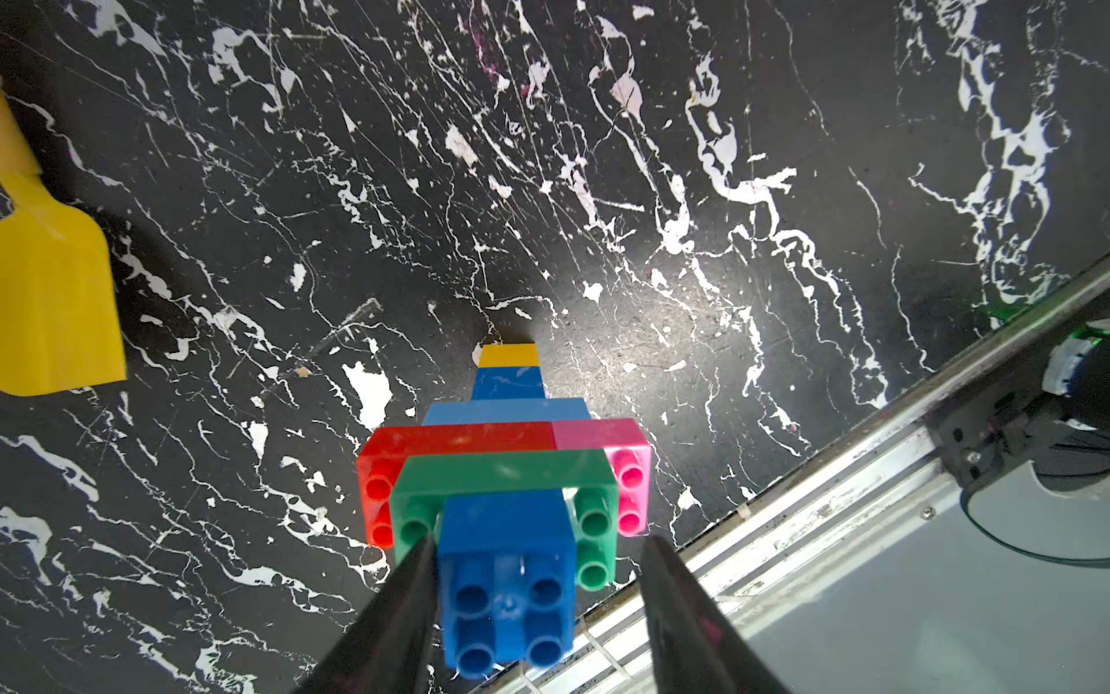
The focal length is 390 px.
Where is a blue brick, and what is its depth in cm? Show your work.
Pixel: (506, 608)
Opposite edges: (440, 588), (575, 581)
Size in pixels = √((575 - 440)² + (588 - 581)²) = 135 px
Real size ≈ 3.0 cm
Distance from the camera = focal length · real size / size in pixels = 390 · 3.0 / 135 = 8.7 cm
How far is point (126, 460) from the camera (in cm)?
23.5
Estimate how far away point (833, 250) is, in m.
0.233
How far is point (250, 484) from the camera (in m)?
0.244
